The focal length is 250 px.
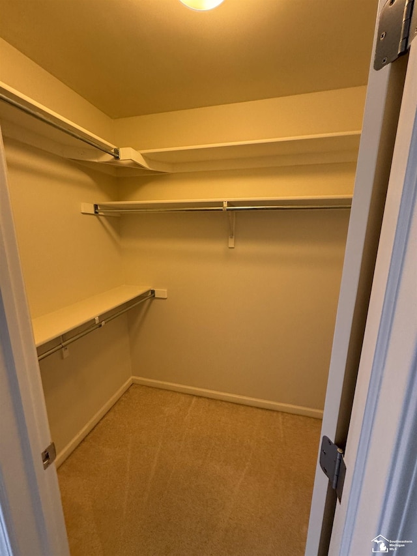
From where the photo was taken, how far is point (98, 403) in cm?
217

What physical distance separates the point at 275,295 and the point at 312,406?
1046 millimetres

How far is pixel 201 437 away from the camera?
2002mm

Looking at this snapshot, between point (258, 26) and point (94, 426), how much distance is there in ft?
9.47

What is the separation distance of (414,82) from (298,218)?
5.47 feet

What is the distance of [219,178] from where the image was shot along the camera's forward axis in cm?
206

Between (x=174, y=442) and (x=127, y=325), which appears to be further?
(x=127, y=325)

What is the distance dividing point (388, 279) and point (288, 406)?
7.37 feet

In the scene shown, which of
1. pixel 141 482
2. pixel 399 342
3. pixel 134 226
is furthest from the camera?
pixel 134 226

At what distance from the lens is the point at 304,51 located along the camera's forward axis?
137 cm

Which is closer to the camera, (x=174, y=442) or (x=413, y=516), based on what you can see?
(x=413, y=516)

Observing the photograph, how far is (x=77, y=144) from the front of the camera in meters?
1.67

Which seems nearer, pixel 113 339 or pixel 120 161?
pixel 120 161

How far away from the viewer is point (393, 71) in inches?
15.6

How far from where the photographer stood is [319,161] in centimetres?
181

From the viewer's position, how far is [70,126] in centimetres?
136

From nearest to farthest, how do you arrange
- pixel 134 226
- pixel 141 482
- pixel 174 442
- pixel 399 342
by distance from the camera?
1. pixel 399 342
2. pixel 141 482
3. pixel 174 442
4. pixel 134 226

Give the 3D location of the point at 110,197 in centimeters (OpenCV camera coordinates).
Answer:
(-87, -71, 224)

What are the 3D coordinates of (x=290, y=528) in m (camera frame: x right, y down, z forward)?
(0.45, 1.39, 1.39)

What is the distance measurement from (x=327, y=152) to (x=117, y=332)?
2.29 m

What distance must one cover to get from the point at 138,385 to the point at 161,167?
216 cm

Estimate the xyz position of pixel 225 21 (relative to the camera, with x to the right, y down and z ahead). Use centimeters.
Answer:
(8, -121, 119)

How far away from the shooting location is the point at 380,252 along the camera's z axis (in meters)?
0.41
